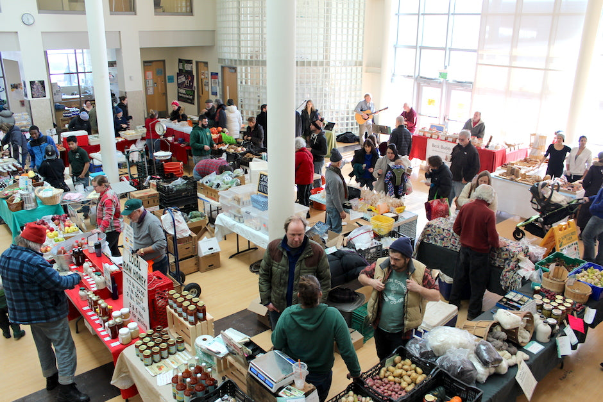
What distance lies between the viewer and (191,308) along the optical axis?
4426mm

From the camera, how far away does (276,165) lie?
5906mm

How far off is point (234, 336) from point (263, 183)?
389 centimetres

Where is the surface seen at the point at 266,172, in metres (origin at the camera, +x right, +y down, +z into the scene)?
(-0.58, -0.47, 7.94)

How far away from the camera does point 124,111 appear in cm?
1460

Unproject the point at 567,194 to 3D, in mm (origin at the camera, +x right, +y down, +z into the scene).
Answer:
(4845, -117, 8727)

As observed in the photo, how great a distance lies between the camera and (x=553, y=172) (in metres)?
9.86

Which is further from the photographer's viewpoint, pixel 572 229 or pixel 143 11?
pixel 143 11

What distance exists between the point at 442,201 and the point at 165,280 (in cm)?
447

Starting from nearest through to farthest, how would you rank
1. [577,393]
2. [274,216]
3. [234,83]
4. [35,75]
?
1. [577,393]
2. [274,216]
3. [35,75]
4. [234,83]

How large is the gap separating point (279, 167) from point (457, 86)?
10.3 m

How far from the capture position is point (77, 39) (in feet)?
46.1

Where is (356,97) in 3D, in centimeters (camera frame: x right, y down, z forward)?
(185, -346, 1595)

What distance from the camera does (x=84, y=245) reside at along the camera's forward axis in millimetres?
6500

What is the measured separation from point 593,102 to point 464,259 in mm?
7776

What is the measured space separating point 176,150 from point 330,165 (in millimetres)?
6703

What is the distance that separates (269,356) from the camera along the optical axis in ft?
11.7

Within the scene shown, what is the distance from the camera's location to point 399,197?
8.26 m

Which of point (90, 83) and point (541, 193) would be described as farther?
point (90, 83)

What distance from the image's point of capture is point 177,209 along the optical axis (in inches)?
297

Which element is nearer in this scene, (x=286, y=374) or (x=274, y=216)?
(x=286, y=374)

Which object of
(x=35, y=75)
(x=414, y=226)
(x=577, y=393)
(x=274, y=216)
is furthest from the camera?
(x=35, y=75)

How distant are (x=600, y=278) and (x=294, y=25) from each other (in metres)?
4.54
